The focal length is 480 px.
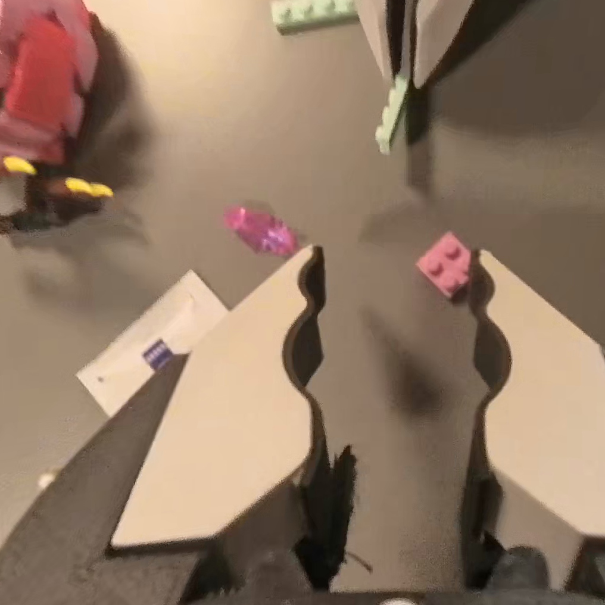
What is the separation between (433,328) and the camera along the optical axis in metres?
0.158

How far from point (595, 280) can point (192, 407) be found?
13.0 centimetres

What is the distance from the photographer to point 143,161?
195mm

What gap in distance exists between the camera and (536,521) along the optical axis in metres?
0.061

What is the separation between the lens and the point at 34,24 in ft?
0.581

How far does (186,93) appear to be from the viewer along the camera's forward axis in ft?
0.629

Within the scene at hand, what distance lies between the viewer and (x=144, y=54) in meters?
0.198

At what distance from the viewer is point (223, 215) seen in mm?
184

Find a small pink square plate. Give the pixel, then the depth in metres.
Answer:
[445,273], 0.155 metres

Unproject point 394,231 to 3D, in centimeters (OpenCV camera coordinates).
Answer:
(3.4, -2.5, 16.5)

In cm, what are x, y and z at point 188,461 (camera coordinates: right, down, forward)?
(-1.6, 2.4, 7.8)

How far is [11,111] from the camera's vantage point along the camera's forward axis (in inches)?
6.92
